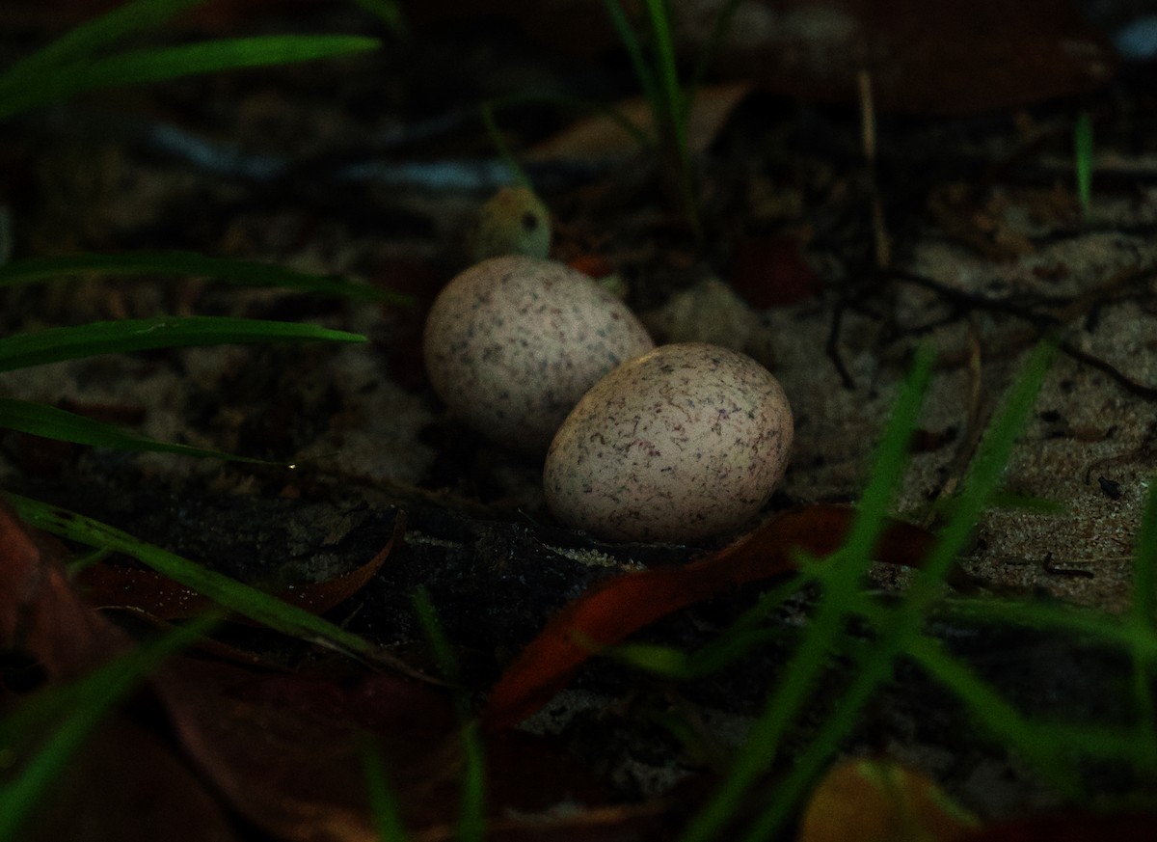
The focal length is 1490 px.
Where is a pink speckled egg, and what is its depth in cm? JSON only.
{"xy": [670, 447], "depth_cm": 16.8}
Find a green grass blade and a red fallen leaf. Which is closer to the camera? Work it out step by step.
Green grass blade: pixel (1083, 160), depth ≈ 20.8 cm
Red fallen leaf: pixel (672, 596), depth ≈ 15.1 cm
Compare the depths: 15.1 < 20.8
Closer to the camera: red fallen leaf
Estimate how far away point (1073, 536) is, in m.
0.17
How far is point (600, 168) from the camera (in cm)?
25.0
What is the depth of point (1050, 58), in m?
0.23
